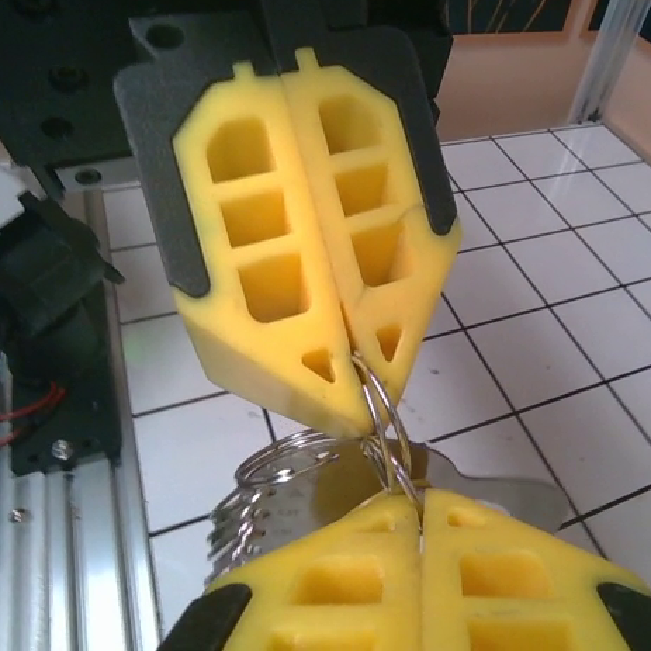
From the wrist camera view, how far is the flat silvery key seen at (397, 471) from the fingertips? Report lengths in cm. No need to be exact. -> 1 centimeter
